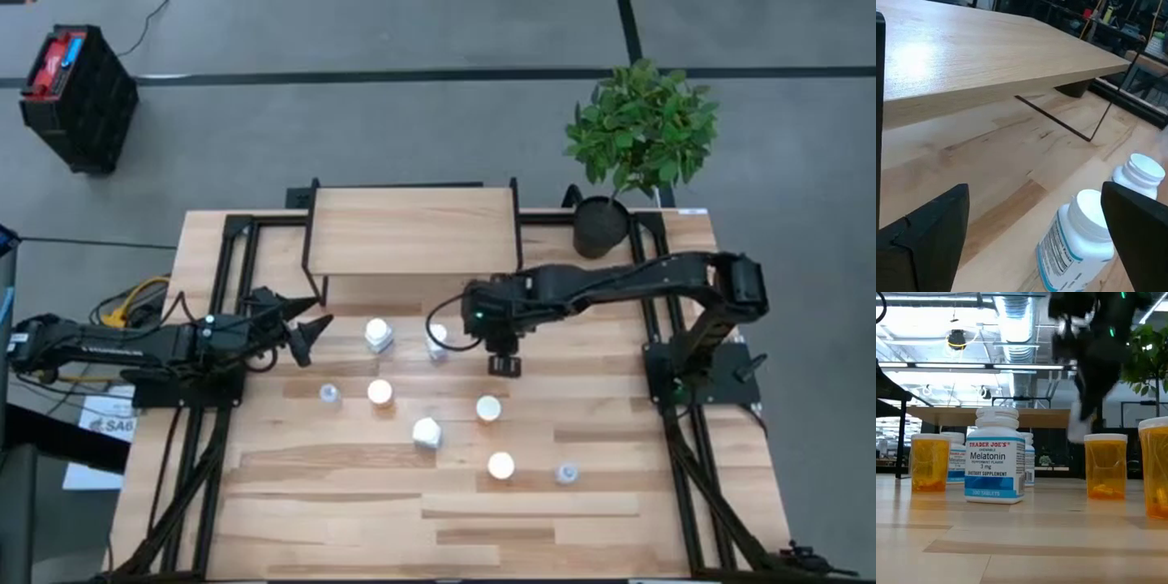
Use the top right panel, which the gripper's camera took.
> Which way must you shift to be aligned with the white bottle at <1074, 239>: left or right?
Right.
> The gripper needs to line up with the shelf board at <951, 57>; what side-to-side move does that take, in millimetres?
Left by 48 millimetres.
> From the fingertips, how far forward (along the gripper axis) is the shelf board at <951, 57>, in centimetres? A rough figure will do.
8 centimetres.
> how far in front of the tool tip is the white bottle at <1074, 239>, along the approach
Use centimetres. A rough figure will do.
6 centimetres.
